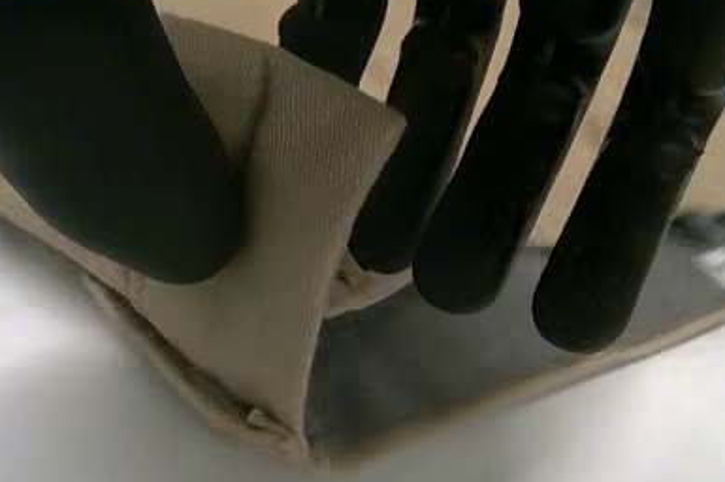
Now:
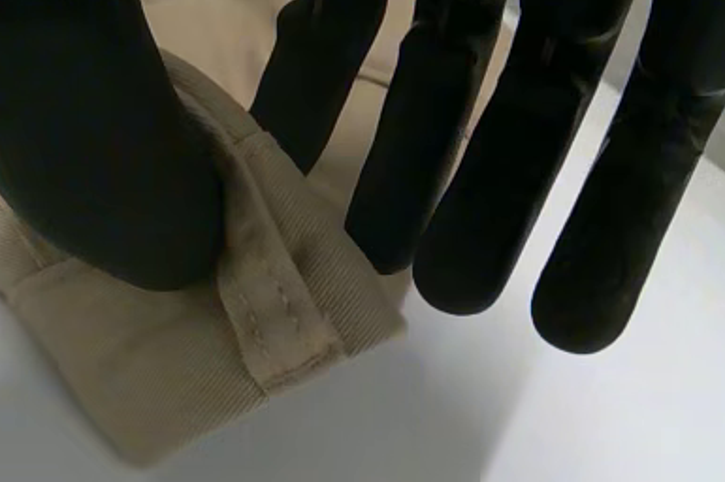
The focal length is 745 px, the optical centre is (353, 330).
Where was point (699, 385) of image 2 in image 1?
out of view
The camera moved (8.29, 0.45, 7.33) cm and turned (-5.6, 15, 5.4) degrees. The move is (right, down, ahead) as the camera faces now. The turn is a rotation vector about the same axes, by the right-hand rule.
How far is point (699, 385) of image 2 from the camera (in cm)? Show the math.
Match in image 1: out of view, so can't triangulate
Depth by eye: about 25.5 cm
